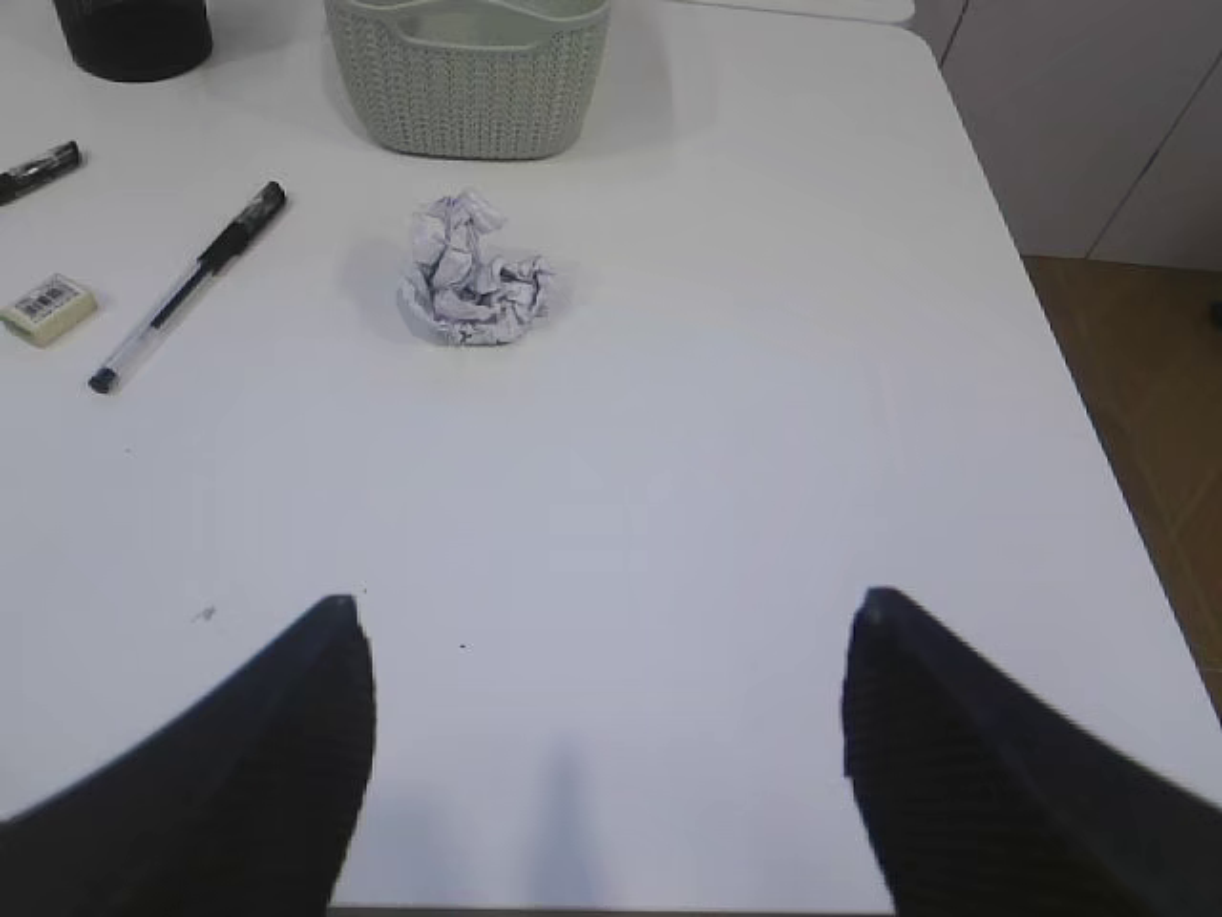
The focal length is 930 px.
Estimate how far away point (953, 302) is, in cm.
50.1
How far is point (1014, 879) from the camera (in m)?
0.075
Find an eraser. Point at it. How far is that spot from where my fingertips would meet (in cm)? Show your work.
Where the fingertips would meet: pixel (605, 618), depth ≈ 12.1 cm
Eraser: pixel (58, 304), depth ≈ 42.1 cm
Ahead = object depth - fingertip depth = 42.1 - 12.1 = 30.0 cm
Right of the fingertips ≈ -24.7 cm
Down from the fingertips ≈ -7.7 cm
Straight-line distance = sqrt(ahead^2 + right^2 + down^2) = sqrt(30.0^2 + (-24.7)^2 + (-7.7)^2) = 39.6 cm
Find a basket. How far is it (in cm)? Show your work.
Location: (447, 77)
Opposite edges: (344, 80), (594, 80)
Size in the image = 594 - 344 = 250 px
Actual size ≈ 13.2 cm
Depth = focal length * actual size / size in the image = 930 * 13.2 / 250 = 49.1 cm
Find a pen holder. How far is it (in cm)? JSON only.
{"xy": [121, 39], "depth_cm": 52.9}
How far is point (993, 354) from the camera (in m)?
0.478
